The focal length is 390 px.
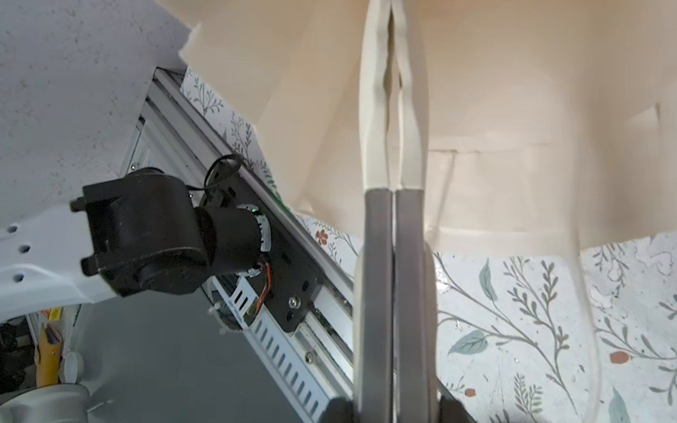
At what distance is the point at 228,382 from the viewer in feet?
1.51

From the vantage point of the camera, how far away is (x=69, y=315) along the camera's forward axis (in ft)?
2.43

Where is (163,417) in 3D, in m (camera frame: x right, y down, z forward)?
(-0.216, 0.244, 0.544)

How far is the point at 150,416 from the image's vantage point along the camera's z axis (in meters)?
0.56

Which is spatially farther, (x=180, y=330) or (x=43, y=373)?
(x=43, y=373)

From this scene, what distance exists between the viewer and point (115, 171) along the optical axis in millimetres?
657

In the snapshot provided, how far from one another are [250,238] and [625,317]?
31.7 centimetres

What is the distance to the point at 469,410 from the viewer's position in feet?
0.91

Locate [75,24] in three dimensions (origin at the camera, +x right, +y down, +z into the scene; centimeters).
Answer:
(-31.0, -21.3, 51.9)

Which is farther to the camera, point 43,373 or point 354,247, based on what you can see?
point 43,373

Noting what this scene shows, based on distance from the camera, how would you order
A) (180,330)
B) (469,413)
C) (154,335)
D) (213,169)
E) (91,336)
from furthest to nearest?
(91,336) → (154,335) → (180,330) → (213,169) → (469,413)

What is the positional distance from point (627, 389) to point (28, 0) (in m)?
0.66

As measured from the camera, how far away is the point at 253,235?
0.40 metres

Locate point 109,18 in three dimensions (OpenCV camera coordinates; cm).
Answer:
(-28.1, -22.9, 53.5)

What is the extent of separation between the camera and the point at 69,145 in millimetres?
598

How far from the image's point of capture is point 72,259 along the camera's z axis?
0.30 meters

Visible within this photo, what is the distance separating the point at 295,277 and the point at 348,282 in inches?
2.30

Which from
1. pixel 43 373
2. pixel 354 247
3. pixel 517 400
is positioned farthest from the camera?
pixel 43 373

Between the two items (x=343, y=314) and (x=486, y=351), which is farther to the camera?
(x=343, y=314)

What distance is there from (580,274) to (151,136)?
57.0cm

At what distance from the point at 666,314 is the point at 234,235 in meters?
0.34

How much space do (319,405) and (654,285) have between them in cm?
29.0

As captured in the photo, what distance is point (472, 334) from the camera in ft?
0.91
